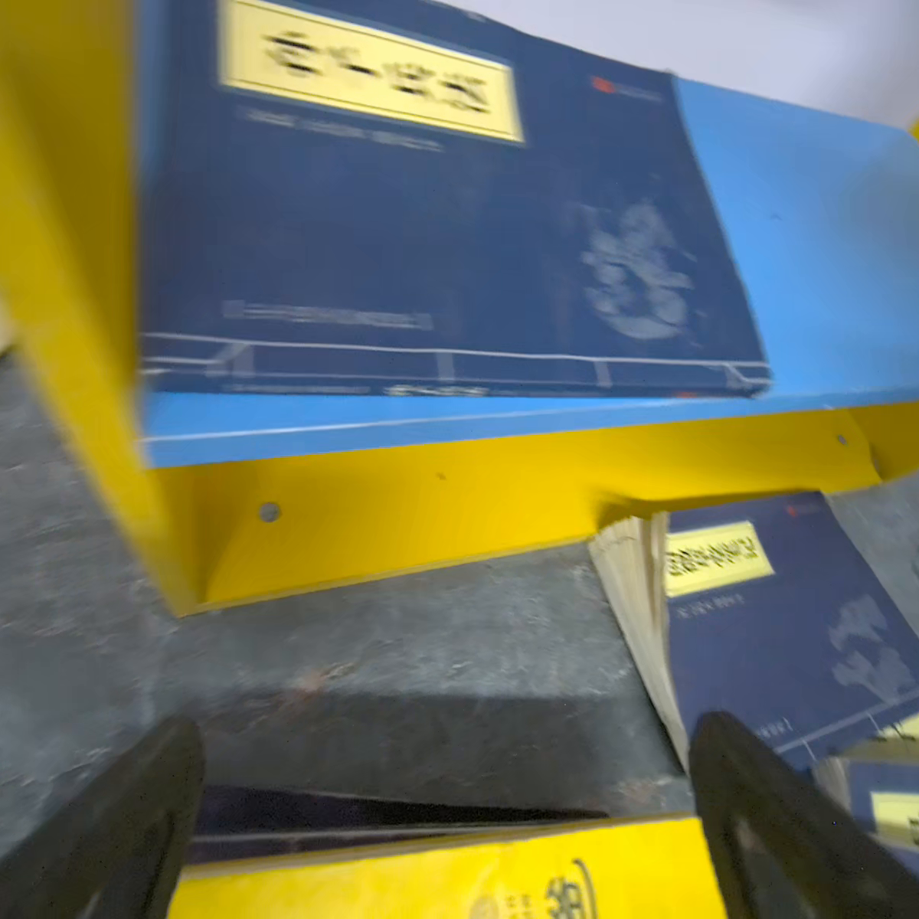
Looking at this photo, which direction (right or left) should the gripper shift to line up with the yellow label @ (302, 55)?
left

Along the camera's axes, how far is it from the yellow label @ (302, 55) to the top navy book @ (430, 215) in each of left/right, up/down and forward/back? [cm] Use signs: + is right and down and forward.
+3.8, +4.7, -0.4

